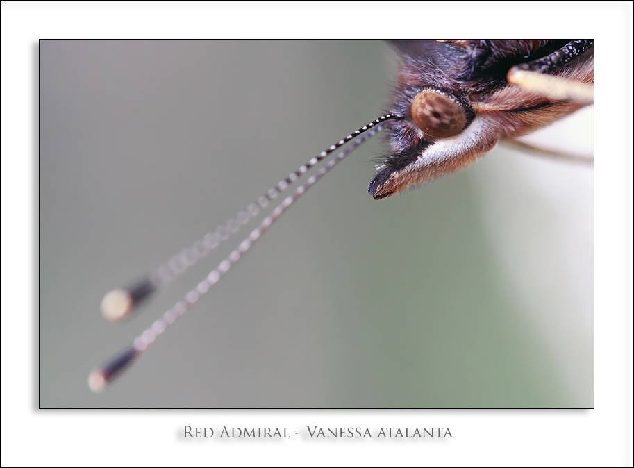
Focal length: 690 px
the butterfly depth:
2.2 centimetres
